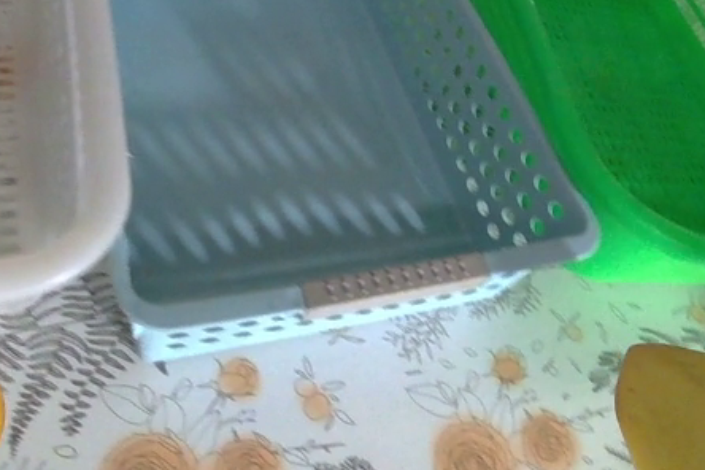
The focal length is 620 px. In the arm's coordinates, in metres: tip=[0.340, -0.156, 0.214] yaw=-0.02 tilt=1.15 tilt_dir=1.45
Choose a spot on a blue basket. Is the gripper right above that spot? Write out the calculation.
Blue basket: pixel (342, 154)
Going straight down, the gripper lands: below the image
Offset right in the image ≈ 0.066 m
Offset up in the image ≈ 0.202 m
Image right, in the arm's axes = (cos(yaw), sin(yaw)) = (cos(-0.02), sin(-0.02)) = (1.000, -0.020)
Image up, in the arm's axes = (-sin(yaw), cos(yaw)) = (0.020, 1.000)
Move = offset right × image right + offset up × image up = 0.066 × (1.000, -0.020) + 0.202 × (0.020, 1.000) = (0.070, 0.201) m
Goal = tip + move = (0.340, -0.156) + (0.070, 0.201) = (0.410, 0.045) m
Distance to move = √(0.070² + 0.201²) = 0.213 m
Lined up (within 0.02 m)? 0.213 ≥ 0.02, so no
